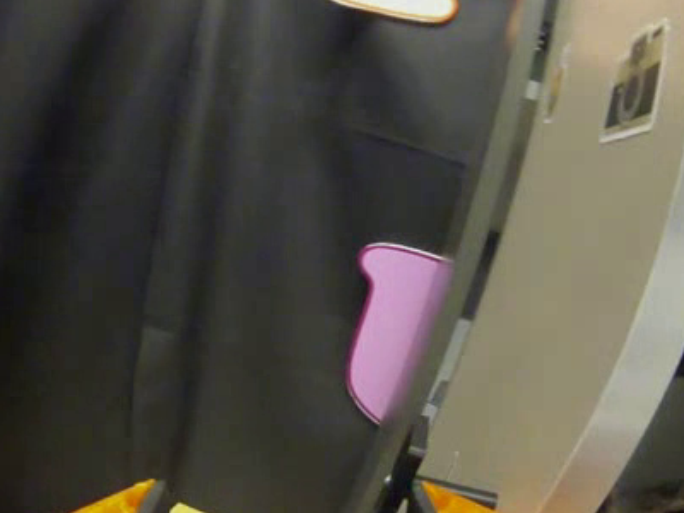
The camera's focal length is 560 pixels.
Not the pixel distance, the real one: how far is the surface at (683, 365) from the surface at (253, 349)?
59.8 centimeters.

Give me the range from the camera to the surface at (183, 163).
68.8 centimeters.

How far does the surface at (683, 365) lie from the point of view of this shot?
60.1 centimeters.

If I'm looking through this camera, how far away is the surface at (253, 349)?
77.4 centimeters.

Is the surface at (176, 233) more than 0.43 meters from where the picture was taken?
Yes.

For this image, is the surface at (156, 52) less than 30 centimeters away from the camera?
No.

